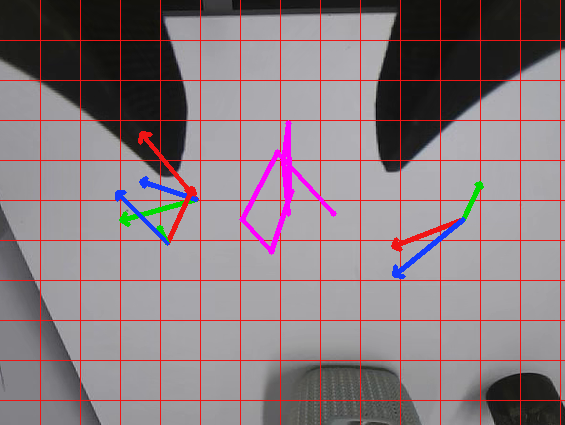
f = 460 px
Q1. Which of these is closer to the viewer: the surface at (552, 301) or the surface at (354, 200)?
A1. The surface at (354, 200)

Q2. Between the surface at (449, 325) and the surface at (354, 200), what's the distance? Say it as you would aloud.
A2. One hundred ninety-one millimetres

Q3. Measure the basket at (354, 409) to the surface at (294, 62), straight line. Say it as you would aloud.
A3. Three hundred forty millimetres

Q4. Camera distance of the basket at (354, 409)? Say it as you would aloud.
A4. Four hundred sixty-eight millimetres

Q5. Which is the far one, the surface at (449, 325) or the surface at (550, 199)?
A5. The surface at (449, 325)

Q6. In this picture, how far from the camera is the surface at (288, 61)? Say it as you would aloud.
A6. Three hundred twenty-nine millimetres

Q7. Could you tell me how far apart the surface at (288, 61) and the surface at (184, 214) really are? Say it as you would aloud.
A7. One hundred fifty-seven millimetres

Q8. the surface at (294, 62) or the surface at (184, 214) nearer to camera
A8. The surface at (294, 62)

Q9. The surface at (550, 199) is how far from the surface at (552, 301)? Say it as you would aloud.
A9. One hundred twenty-seven millimetres

